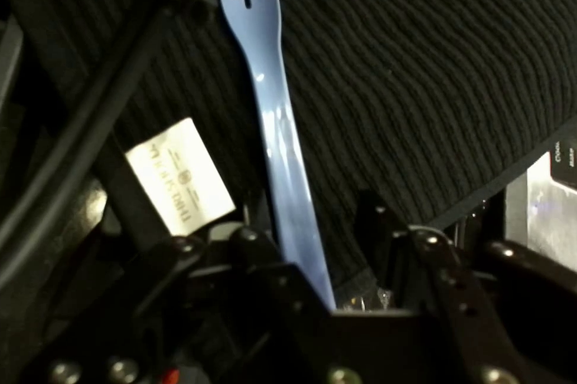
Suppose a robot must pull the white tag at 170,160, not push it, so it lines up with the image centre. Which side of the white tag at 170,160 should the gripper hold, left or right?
Right

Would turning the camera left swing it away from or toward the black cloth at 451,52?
Away from

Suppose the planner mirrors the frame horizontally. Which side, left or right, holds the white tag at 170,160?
Right

